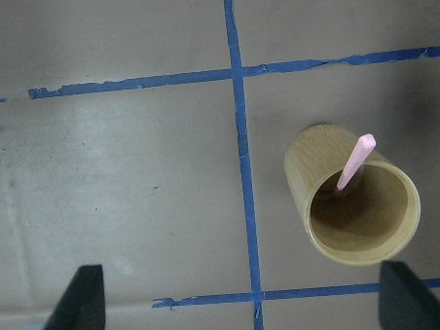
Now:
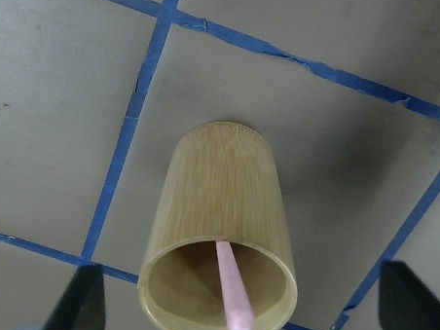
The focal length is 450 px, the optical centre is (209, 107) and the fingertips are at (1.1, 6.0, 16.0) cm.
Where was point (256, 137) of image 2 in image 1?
[337, 126]
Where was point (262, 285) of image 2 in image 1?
[388, 195]
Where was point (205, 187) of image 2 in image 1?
[318, 154]
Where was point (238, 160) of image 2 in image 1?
[331, 136]
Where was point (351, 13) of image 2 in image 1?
[355, 14]
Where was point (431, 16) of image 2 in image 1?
out of view
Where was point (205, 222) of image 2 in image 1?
[328, 165]
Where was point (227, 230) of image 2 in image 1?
[345, 160]
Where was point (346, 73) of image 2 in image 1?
[374, 53]
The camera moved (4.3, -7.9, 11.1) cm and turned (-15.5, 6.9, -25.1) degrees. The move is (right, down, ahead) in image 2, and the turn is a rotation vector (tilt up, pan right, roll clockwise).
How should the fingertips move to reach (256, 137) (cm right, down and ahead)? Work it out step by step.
Same point in image 1: (337, 126)
Lens distortion: small
With the camera's turn undone = (337, 126) rotated by (15.5, -6.9, 25.1) degrees = (289, 48)
Shift in y = 48 − 137 = -89 px
Pixels from centre = 48 − 107 = -59 px
Depth = (focal length × move down − pixels from centre × move ahead) / shift = (450 × (-7.9) − (-59) × 11.1) / (-89) = (-3555 − (-654.9)) / (-89) = -2900.1 / (-89) = 32.6 cm
Right of the camera = (x − centre x) × depth / focal length = (256 − 209) × 32.6 / 450 = 3.4 cm
Down from the camera = (y − centre y) × depth / focal length = (137 − 107) × 32.6 / 450 = 2.2 cm
Offset = (right, down, depth) − fingertips = (3.4, 2.2, 32.6) − (1.1, 6.0, 16.0) = (2.3, -3.8, 16.6) cm
If I closed now, would that point be between the fingertips? no
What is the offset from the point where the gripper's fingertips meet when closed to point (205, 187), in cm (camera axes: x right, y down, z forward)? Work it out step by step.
Same point in image 1: (318, 154)
Lens distortion: small
With the camera's turn undone = (318, 154) rotated by (15.5, -6.9, 25.1) degrees = (260, 65)
Shift in y = 65 − 187 = -122 px
Pixels from centre = 65 − 107 = -42 px
Depth = (focal length × move down − pixels from centre × move ahead) / shift = (450 × (-7.9) − (-42) × 11.1) / (-122) = (-3555 − (-466.2)) / (-122) = -3088.8 / (-122) = 25.3 cm
Right of the camera = (x − centre x) × depth / focal length = (205 − 209) × 25.3 / 450 = -0.2 cm
Down from the camera = (y − centre y) × depth / focal length = (187 − 107) × 25.3 / 450 = 4.5 cm
Offset = (right, down, depth) − fingertips = (-0.2, 4.5, 25.3) − (1.1, 6.0, 16.0) = (-1.3, -1.5, 9.3) cm
If I closed now, would that point be between the fingertips? no
